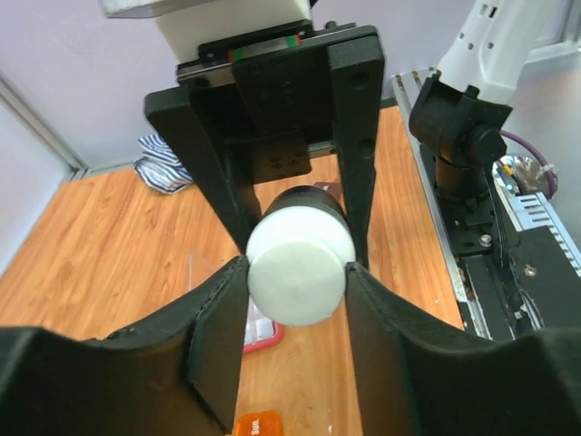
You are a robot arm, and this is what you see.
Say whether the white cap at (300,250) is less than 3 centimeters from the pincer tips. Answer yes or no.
Yes.
